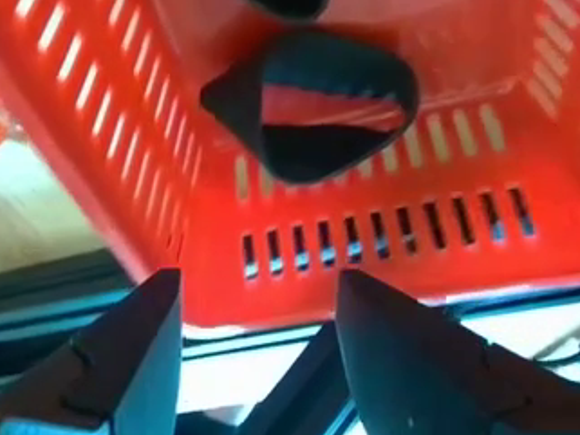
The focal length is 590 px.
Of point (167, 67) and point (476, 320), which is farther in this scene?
point (476, 320)

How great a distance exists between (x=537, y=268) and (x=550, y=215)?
0.014m

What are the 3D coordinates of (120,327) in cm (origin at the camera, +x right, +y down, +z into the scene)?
(-2.3, 1.5, 7.8)

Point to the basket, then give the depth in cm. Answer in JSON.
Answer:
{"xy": [474, 139], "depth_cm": 16.7}

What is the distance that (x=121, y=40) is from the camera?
123 millimetres

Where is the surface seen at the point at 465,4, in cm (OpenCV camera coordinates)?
(4.2, -5.2, 14.7)

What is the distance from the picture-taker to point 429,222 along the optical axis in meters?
0.161

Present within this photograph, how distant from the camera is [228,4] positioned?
13.9cm

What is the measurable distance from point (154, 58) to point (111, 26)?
0.069 feet

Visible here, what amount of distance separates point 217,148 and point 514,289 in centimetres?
8.6

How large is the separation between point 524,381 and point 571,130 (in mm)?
97

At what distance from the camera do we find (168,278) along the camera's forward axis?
0.099 meters

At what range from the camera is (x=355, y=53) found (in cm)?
14.9

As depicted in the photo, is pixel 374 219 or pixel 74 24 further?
pixel 374 219

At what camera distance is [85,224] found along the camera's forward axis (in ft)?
0.676

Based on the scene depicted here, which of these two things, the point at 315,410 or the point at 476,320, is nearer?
the point at 315,410

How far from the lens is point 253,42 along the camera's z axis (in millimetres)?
149

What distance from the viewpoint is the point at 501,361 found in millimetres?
75
